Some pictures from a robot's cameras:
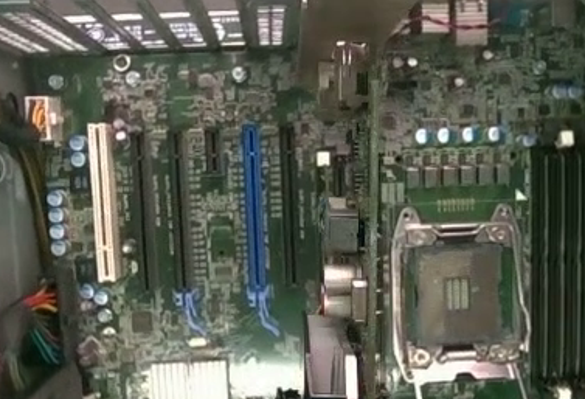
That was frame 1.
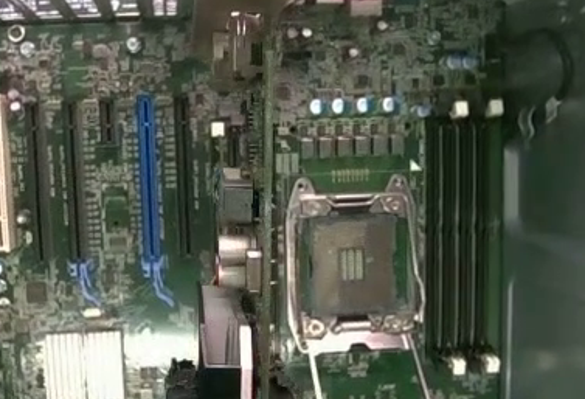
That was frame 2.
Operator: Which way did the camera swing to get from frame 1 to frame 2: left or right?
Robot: right
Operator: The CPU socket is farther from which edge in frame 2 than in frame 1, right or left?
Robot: right
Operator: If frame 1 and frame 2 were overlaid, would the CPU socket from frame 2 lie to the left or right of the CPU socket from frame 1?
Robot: left
